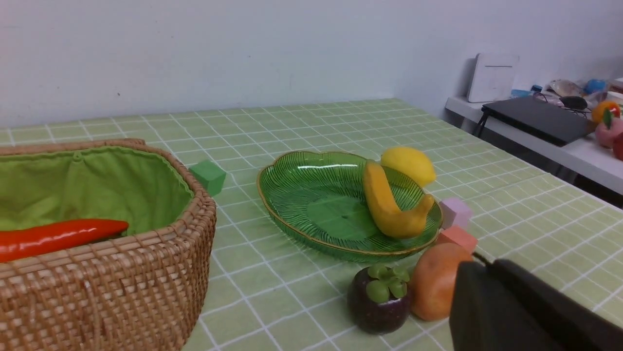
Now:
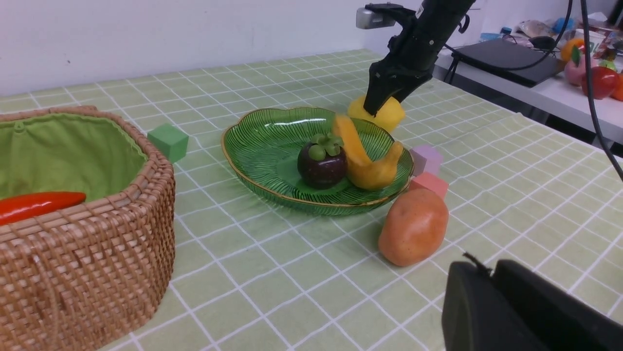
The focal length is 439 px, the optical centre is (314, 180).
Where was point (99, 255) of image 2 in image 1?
[142, 285]
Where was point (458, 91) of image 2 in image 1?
[488, 146]
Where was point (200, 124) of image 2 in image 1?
[236, 161]
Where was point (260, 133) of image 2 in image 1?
[293, 175]
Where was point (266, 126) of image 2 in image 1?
[300, 168]
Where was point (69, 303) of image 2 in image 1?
[109, 329]
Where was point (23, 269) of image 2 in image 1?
[74, 293]
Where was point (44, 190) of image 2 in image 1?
[91, 217]
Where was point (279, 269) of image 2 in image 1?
[304, 312]
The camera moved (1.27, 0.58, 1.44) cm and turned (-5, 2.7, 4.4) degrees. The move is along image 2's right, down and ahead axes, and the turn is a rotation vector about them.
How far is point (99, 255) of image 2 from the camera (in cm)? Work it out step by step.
Match in image 1: (142, 285)
Lens distortion: small
With the camera's turn undone = (142, 285) rotated by (5, -2.7, -4.4) degrees = (128, 260)
Parallax in x = 128 - 99 = 29 px
Pixels from centre = 128 - 314 = -186 px
Depth = (focal length · move right - pixels from centre · move ahead) / parallax = (439 · 1.27 - (-186) · 1.44) / 29 = (557.53 - (-267.84)) / 29 = 825.37 / 29 = 28.5 cm
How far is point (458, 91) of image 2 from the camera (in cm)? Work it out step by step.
Match in image 1: (488, 146)
Lens distortion: small
With the camera's turn undone = (488, 146) rotated by (5, -2.7, -4.4) degrees = (462, 96)
Parallax in y = 96 - 91 = 5 px, too small to triangulate
Depth by eye ≈ 99.6 cm
